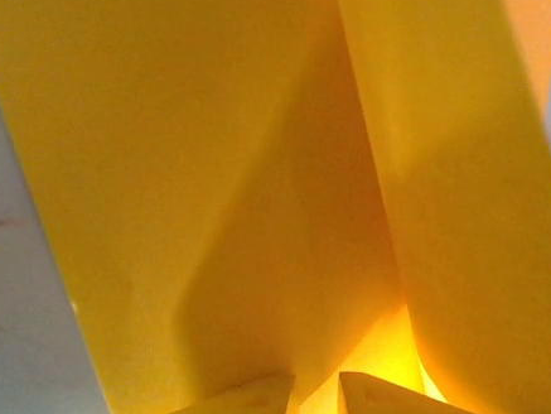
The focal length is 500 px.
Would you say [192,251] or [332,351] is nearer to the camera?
[192,251]

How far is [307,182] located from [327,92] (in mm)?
14

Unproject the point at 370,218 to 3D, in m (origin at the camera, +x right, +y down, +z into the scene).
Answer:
(0.017, 0.002, 0.086)

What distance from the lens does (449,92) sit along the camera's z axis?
0.081 metres

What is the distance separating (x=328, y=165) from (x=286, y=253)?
0.049 feet

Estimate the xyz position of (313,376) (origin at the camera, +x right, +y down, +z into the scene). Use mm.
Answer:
(7, 31, 90)

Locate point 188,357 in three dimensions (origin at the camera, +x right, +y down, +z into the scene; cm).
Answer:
(-1.3, 2.2, 7.3)

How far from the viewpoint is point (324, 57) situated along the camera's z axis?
2.79 inches

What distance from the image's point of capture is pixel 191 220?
0.217 ft

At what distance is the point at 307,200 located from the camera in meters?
0.076

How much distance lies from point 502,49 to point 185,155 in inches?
2.44

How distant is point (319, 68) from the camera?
0.232ft

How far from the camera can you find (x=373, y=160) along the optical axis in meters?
0.082

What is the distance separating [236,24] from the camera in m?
0.062

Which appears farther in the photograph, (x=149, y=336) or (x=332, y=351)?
(x=332, y=351)

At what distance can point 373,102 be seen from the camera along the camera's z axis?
7.8cm

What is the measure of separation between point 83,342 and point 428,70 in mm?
64

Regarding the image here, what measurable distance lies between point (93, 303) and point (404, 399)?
4.8cm

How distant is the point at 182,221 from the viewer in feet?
0.215
